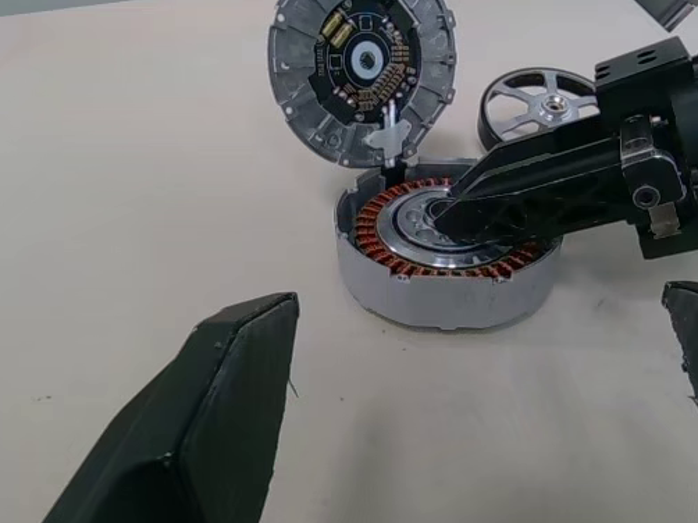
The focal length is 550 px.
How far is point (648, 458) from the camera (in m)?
0.154
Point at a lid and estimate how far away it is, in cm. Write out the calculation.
Pixel: (362, 50)
Opposite edges: (269, 54), (455, 54)
Size in the image = 455 - 269 = 186 px
Real size ≈ 6.9 cm
Distance = focal length · real size / size in the image = 550 · 6.9 / 186 = 20.4 cm
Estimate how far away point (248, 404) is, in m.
0.077
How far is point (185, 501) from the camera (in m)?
0.060
